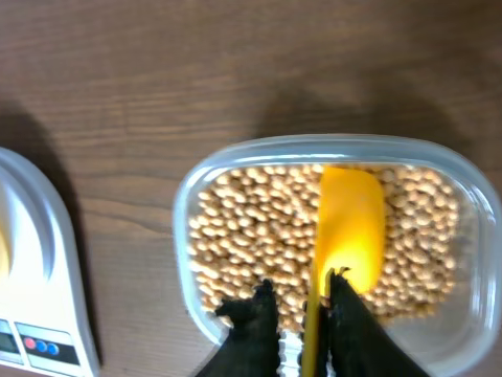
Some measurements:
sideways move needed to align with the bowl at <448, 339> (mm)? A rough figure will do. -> Right: 78mm
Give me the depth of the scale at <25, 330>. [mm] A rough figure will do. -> About 315mm
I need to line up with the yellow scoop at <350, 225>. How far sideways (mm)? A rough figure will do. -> Right: 28mm
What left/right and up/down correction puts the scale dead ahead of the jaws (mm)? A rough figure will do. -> Left: 249mm, down: 182mm
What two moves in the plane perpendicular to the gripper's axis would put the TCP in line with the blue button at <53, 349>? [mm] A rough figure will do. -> Left: 222mm, down: 197mm
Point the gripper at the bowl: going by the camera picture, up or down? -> Down
